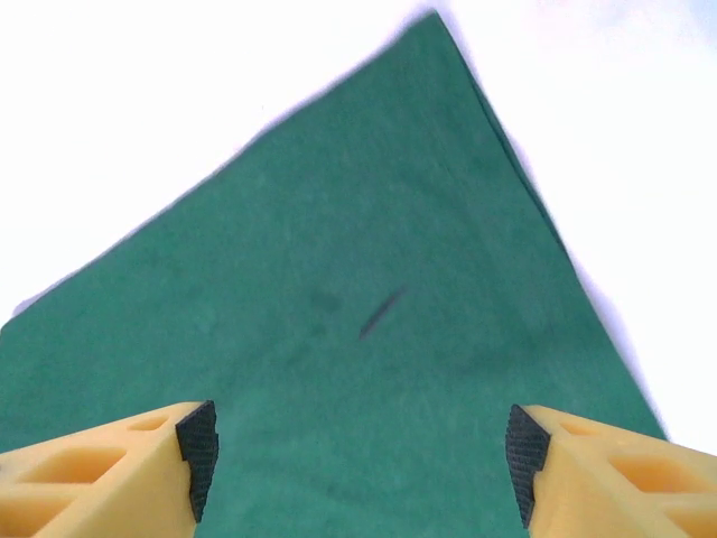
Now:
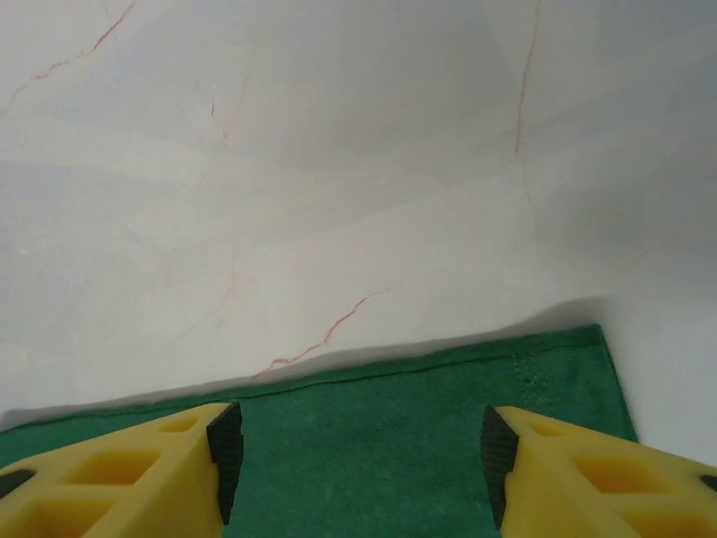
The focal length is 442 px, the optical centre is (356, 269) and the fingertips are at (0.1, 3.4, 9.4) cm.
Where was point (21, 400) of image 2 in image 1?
[20, 281]
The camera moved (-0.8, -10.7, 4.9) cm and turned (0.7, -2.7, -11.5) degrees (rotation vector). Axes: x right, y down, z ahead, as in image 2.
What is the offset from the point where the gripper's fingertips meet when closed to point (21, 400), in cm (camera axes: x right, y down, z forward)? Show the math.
Match in image 1: (20, 281)
Lens distortion: small
With the camera's turn undone = (20, 281) rotated by (-0.7, 2.7, 11.5) degrees = (55, 223)
Shift in y = 223 − 400 = -177 px
Pixels from centre = 223 − 269 = -46 px
Depth = (focal length × move down − pixels from centre × move ahead) ÷ shift = (442 × (-10.7) − (-46) × 4.9) ÷ (-177) = (-4729.4 − (-225.4)) ÷ (-177) = -4504 ÷ (-177) = 25.4 cm
Right of the camera ≈ -19.5 cm
Down from the camera ≈ 7.7 cm
From the fingertips = (right, down, depth) − fingertips = (-19.5, 7.7, 25.4) − (0.1, 3.4, 9.4) = (-19.6, 4.3, 16.0) cm
Would the fingertips close on that exact spot? no
